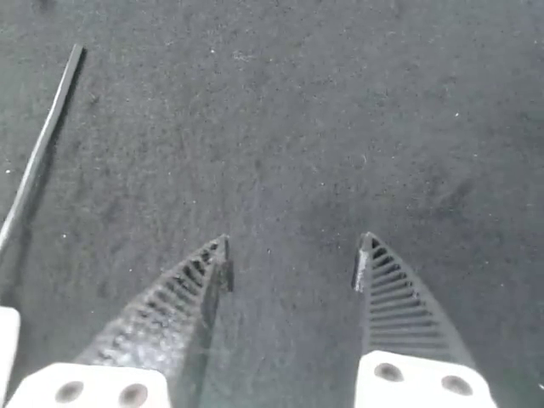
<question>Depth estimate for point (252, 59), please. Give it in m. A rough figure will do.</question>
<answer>Looks like 0.19 metres.</answer>
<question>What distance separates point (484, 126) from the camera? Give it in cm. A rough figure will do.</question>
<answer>Close to 17 centimetres.</answer>
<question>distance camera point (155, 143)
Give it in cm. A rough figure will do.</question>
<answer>Its depth is about 19 centimetres.</answer>
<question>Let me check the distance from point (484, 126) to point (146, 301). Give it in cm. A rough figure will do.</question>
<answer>Looks like 16 centimetres.</answer>
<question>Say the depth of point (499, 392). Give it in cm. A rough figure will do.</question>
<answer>Its depth is about 15 centimetres.</answer>
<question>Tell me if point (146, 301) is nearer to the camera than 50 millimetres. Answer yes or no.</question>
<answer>No.</answer>
